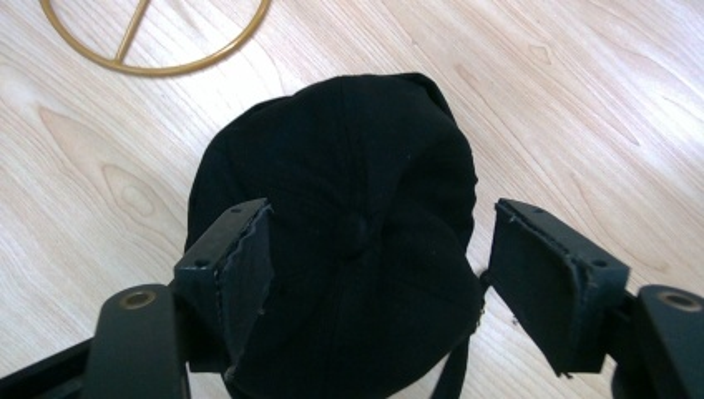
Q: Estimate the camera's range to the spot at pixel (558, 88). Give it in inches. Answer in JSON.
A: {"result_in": 10.8}
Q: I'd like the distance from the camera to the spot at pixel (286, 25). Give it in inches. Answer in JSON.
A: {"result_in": 10.2}
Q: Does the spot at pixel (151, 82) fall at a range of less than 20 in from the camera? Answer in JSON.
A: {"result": true}
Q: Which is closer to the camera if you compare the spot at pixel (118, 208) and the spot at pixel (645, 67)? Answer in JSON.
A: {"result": "spot at pixel (118, 208)"}
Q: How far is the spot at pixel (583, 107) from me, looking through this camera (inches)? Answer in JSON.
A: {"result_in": 10.8}
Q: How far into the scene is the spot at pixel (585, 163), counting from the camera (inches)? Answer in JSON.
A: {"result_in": 10.5}
